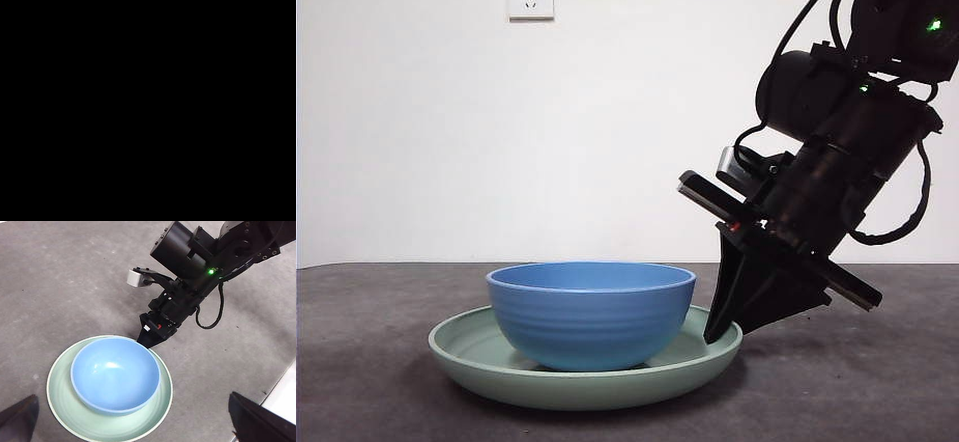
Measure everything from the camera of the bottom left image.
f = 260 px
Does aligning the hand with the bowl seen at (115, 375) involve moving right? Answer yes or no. no
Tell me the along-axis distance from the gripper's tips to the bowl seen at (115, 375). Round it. ~29 centimetres
